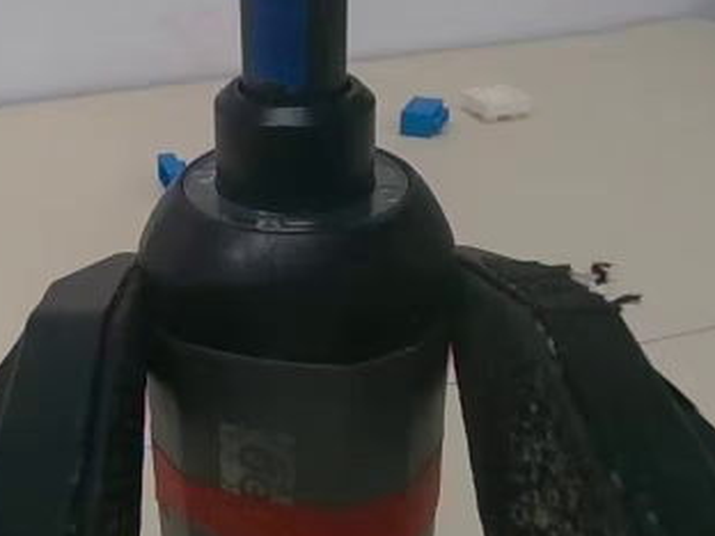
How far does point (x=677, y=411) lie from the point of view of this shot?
0.07 m.
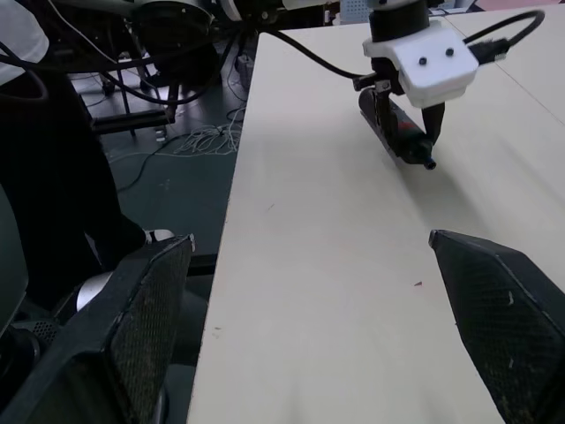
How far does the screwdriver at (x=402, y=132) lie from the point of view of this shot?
0.35 m.
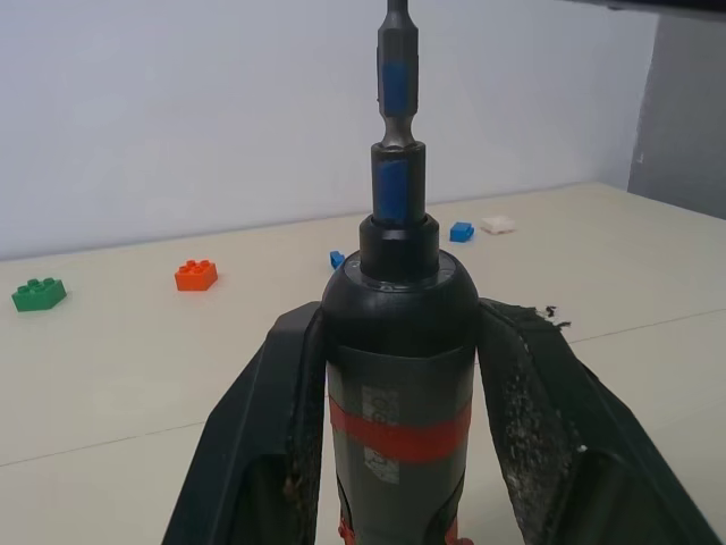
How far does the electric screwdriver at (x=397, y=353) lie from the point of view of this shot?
0.08 m.
